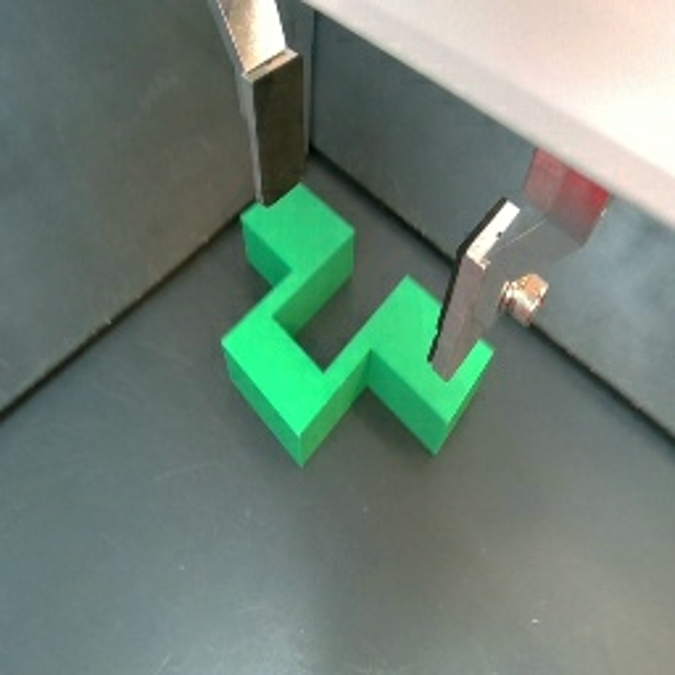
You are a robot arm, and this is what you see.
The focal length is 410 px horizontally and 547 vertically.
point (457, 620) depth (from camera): 0.193 m
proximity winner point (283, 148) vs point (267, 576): Point (283, 148)
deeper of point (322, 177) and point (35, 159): Point (322, 177)
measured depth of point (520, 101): 0.064 m
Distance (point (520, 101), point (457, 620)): 0.183 m
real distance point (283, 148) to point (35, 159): 0.159 m
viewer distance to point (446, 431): 0.212 m
